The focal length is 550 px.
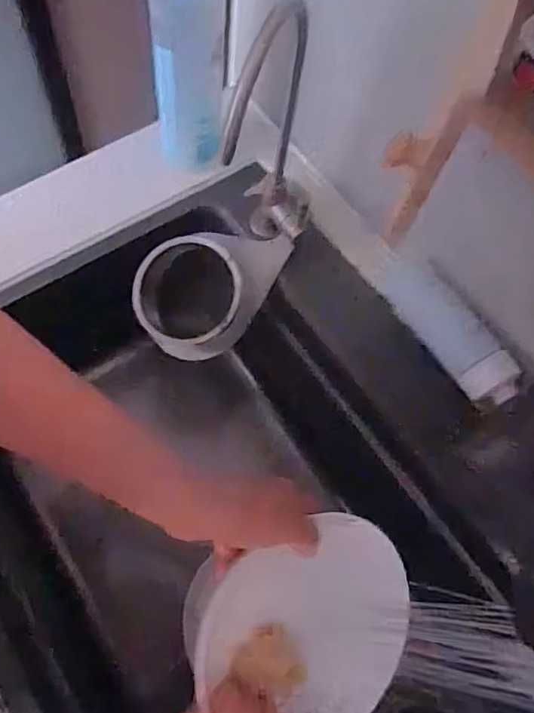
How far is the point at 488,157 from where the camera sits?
42.9 centimetres

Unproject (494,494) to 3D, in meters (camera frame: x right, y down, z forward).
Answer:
(0.185, 0.116, 0.482)

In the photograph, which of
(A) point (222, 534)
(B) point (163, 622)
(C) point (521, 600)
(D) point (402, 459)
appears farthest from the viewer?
(B) point (163, 622)

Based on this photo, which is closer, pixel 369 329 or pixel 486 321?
pixel 486 321

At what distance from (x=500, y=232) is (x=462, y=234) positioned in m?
0.036

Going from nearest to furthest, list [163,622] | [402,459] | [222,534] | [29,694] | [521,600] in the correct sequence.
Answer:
[222,534], [29,694], [521,600], [402,459], [163,622]

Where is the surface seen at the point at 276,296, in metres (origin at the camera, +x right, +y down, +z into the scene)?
(0.006, -0.060, 0.567)

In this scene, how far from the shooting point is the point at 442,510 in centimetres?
50.6

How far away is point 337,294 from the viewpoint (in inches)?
21.85

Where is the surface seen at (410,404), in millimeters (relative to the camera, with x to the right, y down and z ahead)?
(126, 44, 519)

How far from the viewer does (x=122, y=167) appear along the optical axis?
1.941ft

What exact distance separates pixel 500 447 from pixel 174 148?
41.8 centimetres

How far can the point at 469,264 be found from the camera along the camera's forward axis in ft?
1.619

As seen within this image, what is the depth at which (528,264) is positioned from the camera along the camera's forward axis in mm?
448

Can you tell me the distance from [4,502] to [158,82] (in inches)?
17.76

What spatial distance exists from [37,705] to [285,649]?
19.2 centimetres

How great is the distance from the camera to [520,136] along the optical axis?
0.400 meters

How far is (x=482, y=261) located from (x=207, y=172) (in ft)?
0.946

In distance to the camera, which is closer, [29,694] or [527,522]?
[29,694]

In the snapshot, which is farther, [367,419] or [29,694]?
[367,419]

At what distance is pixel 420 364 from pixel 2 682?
43.8cm

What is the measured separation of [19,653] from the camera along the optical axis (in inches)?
15.81

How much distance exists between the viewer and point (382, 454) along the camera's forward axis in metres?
0.532
